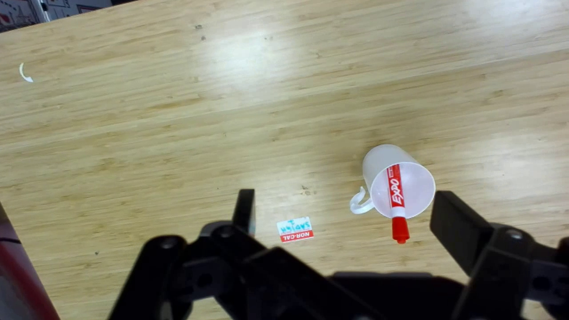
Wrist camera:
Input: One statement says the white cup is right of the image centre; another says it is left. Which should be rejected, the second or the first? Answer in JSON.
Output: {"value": "the second"}
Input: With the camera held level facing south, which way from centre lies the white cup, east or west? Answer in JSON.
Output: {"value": "west"}
